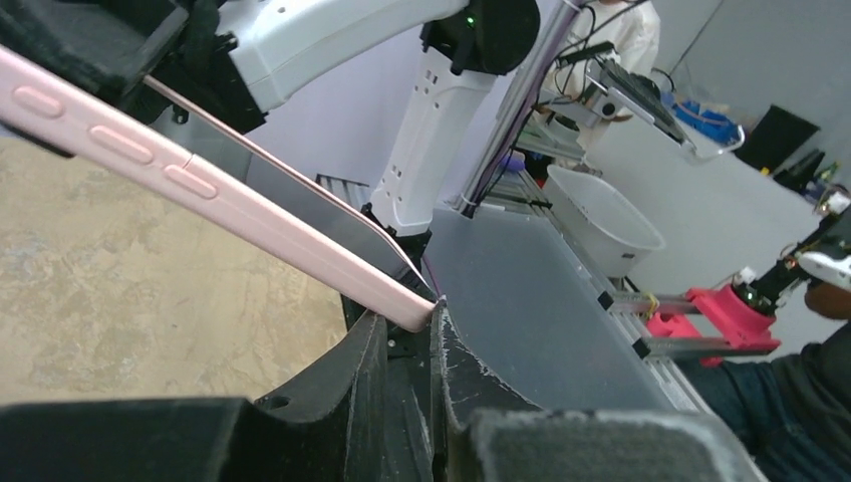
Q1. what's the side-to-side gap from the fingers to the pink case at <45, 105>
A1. left by 68 mm

